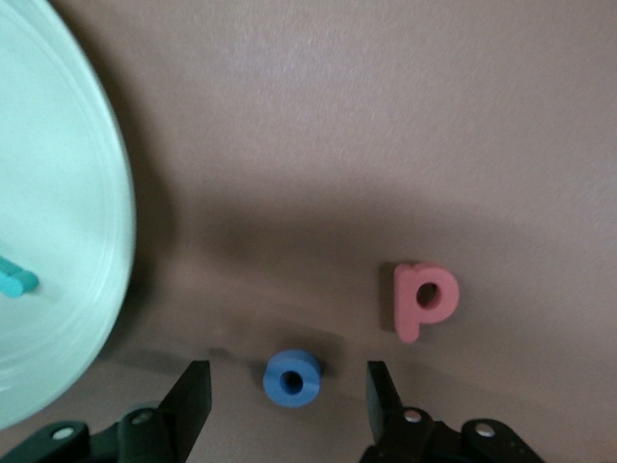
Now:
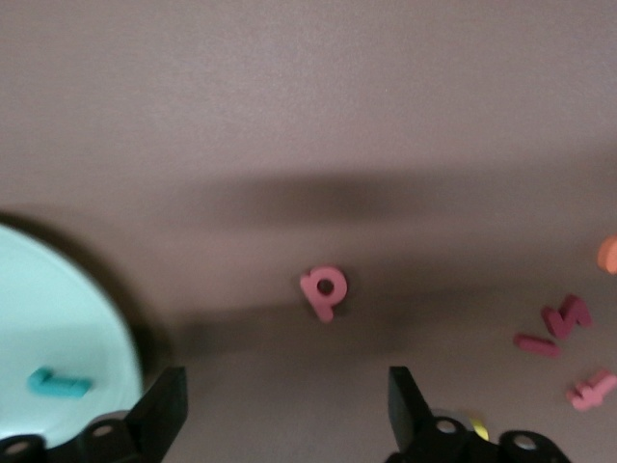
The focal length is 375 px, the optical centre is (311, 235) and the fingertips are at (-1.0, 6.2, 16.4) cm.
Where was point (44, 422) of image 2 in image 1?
out of view
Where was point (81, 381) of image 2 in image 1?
[25, 275]
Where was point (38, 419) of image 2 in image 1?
out of view
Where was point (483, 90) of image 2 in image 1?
out of view
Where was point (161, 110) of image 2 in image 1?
out of view
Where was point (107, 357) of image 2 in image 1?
[79, 257]
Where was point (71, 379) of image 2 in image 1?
[13, 266]
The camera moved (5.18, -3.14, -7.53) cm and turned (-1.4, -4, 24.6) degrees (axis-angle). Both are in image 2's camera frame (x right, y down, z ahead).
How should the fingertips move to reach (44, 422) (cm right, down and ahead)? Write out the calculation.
Same point in image 1: out of view, so can't triangulate
Depth ≈ 24.2 cm
Right of the camera ≈ -17.4 cm
Down from the camera ≈ 12.1 cm
From the fingertips = (right, down, depth) − fingertips = (-17.4, 12.1, 24.2) − (-1.0, 6.2, 16.4) = (-16.4, 5.9, 7.8) cm
If I closed now, would that point be between the fingertips? no
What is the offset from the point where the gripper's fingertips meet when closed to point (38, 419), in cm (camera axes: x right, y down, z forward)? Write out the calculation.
Same point in image 1: out of view, so can't triangulate
Depth ≈ 24.1 cm
Right of the camera ≈ -17.8 cm
Down from the camera ≈ 11.9 cm
From the fingertips = (right, down, depth) − fingertips = (-17.8, 11.9, 24.1) − (-1.0, 6.2, 16.4) = (-16.8, 5.7, 7.7) cm
If I closed now, would that point be between the fingertips? no
